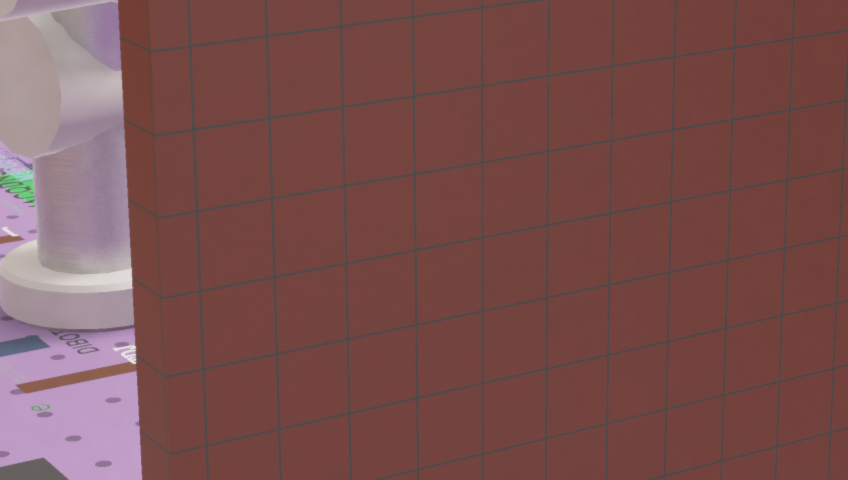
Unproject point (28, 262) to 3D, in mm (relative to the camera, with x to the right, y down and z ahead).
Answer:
(-286, 16, 1661)

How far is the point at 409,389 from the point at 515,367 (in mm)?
36

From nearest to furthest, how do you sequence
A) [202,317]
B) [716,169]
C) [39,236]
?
1. [202,317]
2. [716,169]
3. [39,236]

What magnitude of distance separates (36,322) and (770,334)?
0.98m

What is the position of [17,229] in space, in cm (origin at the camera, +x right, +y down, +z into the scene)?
(-32.9, -0.8, 185.8)

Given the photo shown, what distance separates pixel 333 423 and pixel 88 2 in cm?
85.6

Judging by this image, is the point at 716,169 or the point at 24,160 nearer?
the point at 716,169

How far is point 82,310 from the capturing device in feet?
5.29

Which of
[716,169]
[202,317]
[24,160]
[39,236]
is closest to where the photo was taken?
[202,317]

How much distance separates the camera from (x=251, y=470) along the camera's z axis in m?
0.63

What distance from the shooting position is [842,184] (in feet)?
2.36

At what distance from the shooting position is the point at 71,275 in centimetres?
163.2

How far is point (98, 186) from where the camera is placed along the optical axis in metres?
1.62

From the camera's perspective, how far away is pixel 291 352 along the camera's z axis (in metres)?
0.63

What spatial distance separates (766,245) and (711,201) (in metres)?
0.03

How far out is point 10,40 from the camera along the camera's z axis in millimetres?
1587

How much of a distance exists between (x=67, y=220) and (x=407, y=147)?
1023 mm

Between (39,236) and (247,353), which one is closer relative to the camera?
(247,353)

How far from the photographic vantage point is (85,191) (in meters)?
1.62

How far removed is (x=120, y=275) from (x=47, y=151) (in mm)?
106

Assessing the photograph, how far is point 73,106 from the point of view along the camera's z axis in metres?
1.57

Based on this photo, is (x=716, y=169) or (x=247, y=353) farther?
(x=716, y=169)

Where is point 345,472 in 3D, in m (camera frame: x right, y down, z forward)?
(-0.022, 0.066, 0.649)
